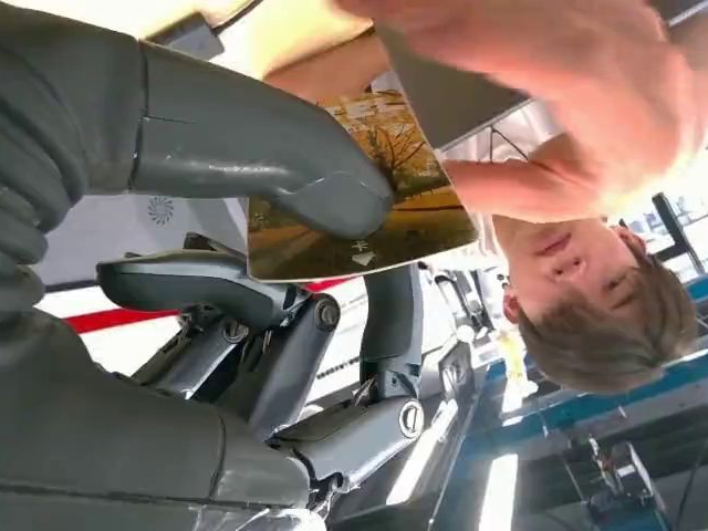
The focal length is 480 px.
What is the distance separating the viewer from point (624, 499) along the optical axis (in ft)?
5.480

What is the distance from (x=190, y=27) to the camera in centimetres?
43.9

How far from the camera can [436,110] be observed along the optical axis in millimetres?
276

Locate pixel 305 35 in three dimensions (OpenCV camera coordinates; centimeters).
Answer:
(-5.4, -25.8, 54.1)

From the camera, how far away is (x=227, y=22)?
461mm

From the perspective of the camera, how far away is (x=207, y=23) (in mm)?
452

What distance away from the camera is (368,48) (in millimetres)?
580

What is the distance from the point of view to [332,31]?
552 mm

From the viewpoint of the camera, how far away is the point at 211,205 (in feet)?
5.111

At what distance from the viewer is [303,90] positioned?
0.572 meters
